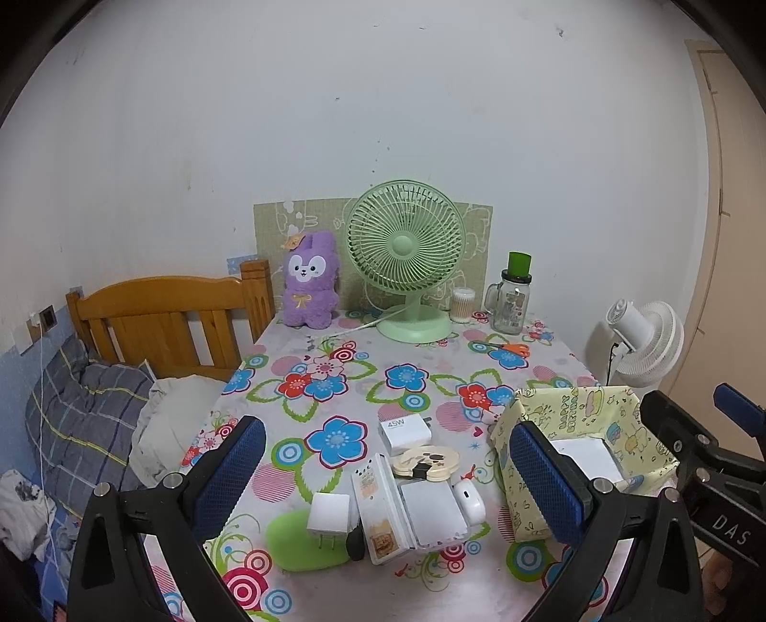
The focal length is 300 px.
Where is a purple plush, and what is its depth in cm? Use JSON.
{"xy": [310, 283], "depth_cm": 62.9}
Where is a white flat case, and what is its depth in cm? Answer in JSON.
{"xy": [431, 515], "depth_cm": 25.0}
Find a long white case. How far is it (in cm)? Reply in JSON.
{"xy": [376, 510], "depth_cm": 25.5}
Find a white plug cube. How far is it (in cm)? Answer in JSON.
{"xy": [328, 517], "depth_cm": 24.3}
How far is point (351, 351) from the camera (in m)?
0.582
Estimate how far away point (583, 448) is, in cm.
32.7
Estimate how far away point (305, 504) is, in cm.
28.4
